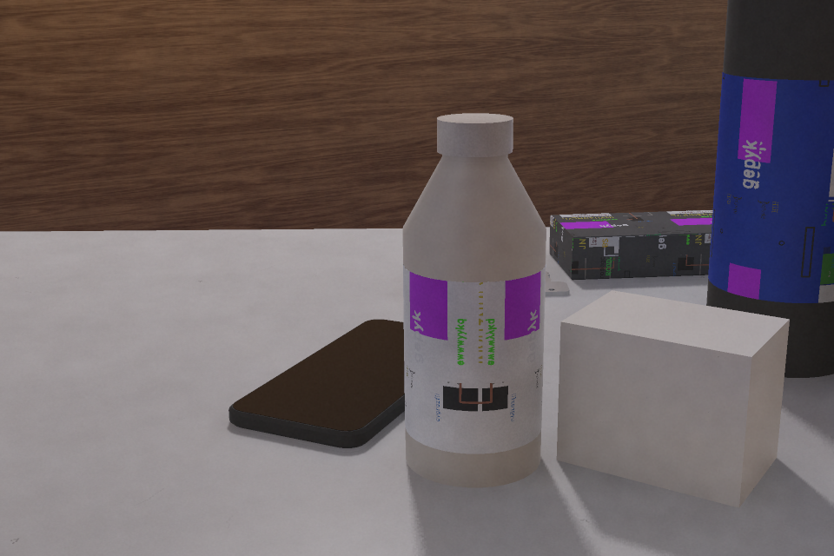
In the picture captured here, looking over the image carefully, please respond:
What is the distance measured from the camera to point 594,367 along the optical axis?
1.407ft

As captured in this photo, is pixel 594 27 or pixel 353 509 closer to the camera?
pixel 353 509

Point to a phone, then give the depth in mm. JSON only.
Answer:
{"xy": [334, 390], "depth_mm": 506}

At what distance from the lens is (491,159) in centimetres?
40.7

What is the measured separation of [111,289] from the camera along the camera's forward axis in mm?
701

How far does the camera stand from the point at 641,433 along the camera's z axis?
0.424 meters

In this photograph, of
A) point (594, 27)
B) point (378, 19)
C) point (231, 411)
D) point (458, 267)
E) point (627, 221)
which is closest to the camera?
point (458, 267)

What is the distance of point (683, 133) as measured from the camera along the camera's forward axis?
355.3 centimetres

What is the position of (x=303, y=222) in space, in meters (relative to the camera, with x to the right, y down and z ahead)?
(-0.317, -0.154, 2.949)

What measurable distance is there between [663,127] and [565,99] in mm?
421

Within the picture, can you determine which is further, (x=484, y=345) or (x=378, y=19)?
(x=378, y=19)

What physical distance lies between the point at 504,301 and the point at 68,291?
394 millimetres

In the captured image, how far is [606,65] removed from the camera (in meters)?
3.330

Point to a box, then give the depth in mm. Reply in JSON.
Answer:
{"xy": [632, 244], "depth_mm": 709}

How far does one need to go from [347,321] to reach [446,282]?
9.26 inches

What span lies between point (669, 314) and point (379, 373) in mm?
155

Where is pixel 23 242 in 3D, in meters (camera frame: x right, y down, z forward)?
(-0.308, -0.028, 0.827)

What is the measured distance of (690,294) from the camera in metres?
0.679

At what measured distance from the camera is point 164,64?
2.657 m
